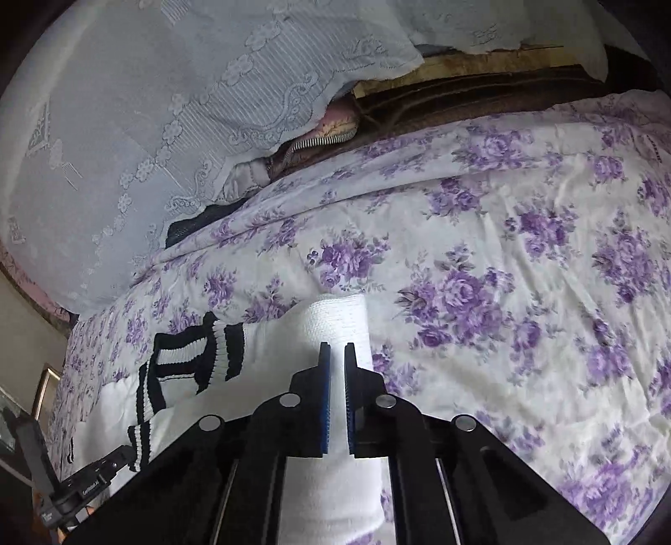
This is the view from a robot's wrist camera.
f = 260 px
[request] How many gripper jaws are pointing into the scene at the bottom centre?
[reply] There are two gripper jaws.
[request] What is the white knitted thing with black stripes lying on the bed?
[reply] It looks like a piece of clothing.
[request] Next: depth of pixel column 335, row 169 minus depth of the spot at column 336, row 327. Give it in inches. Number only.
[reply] 5.9
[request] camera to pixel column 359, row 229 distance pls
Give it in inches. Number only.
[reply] 8.0
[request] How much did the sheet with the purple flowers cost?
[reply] I can't tell the sheet's price from a photo.
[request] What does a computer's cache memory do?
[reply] It keeps frequently used data close at hand so the processor can get to it faster.
